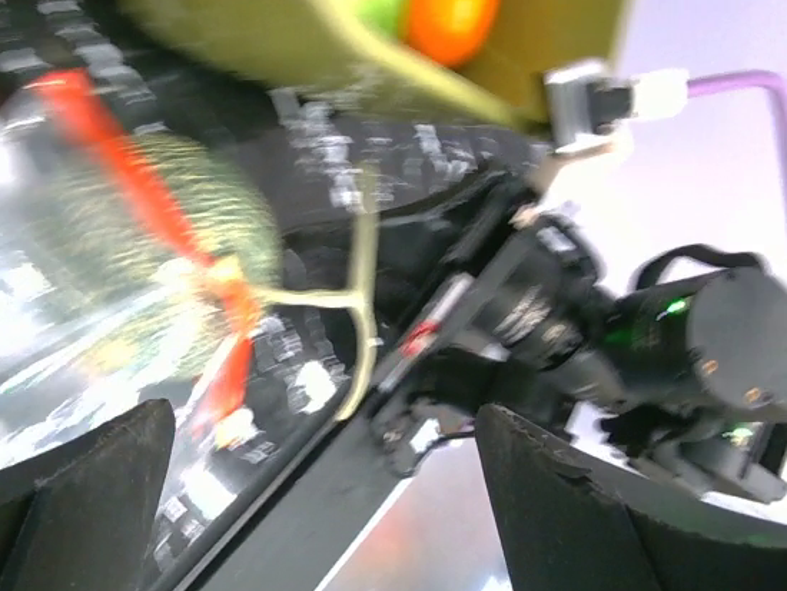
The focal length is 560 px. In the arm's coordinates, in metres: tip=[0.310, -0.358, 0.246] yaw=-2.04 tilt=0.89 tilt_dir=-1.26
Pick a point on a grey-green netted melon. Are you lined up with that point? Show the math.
Grey-green netted melon: at (105, 265)
Going straight down, the gripper lands at: (57, 285)
Offset right in the picture ≈ 0.028 m
Offset up in the picture ≈ 0.010 m
Picture right, in the arm's axes = (cos(yaw), sin(yaw)) = (cos(-2.04), sin(-2.04)) = (-0.452, -0.892)
Picture up, in the arm's axes = (-sin(yaw), cos(yaw)) = (0.892, -0.452)
Move = offset right * picture right + offset up * picture up = 0.028 * (-0.452, -0.892) + 0.010 * (0.892, -0.452) = (-0.004, -0.029) m
Target = tip + move = (0.310, -0.358) + (-0.004, -0.029) = (0.306, -0.387) m
Length of the move = sqrt((-0.004)^2 + (-0.029)^2) = 0.029 m
Lined up (within 0.02 m)? 0.029 >= 0.02, so no
